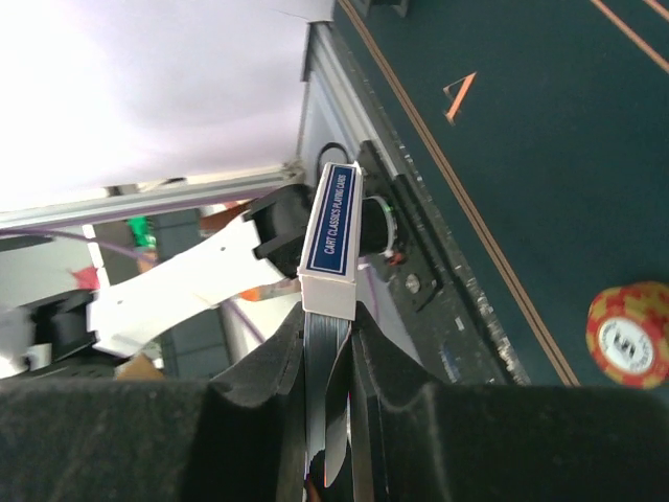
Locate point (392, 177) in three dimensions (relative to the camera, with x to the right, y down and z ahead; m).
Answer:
(0.062, -0.084, 0.442)

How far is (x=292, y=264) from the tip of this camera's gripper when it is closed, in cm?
25.7

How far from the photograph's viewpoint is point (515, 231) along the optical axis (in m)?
0.282

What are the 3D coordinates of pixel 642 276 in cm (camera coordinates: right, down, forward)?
(15.6, 1.1, 20.5)

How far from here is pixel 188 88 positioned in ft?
1.910

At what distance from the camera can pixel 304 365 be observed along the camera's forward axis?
0.315 feet

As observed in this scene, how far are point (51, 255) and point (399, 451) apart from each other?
10.396 feet

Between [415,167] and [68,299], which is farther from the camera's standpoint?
[68,299]

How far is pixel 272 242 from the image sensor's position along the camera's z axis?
1.273ft

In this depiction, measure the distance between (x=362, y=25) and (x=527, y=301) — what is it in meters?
0.330

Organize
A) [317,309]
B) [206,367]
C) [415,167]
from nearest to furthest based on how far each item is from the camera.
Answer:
1. [317,309]
2. [415,167]
3. [206,367]

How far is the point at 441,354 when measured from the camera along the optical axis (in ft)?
1.351

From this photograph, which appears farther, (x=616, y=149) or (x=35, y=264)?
(x=35, y=264)

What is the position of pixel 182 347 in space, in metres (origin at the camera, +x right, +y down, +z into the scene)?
(-0.800, 0.485, 2.142)

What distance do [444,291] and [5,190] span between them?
66.9cm

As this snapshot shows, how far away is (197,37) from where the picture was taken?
0.522 m

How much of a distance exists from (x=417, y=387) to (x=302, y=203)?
336mm

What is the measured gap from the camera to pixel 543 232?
0.261 metres

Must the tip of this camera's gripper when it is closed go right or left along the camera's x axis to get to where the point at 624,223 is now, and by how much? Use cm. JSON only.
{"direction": "right", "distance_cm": 15.0}

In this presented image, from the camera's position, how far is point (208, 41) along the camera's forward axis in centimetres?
53.2

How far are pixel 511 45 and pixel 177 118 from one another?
512mm

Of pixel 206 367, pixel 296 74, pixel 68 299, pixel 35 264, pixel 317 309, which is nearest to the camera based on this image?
pixel 317 309

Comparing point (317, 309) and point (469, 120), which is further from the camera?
point (469, 120)

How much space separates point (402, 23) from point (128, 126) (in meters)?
0.438

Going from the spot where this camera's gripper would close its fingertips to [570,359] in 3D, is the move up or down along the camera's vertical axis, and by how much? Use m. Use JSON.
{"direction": "down", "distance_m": 0.047}

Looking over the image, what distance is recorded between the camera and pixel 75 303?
0.425m

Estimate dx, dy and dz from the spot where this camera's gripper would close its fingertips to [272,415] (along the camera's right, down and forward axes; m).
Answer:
(-0.006, 0.000, -0.099)
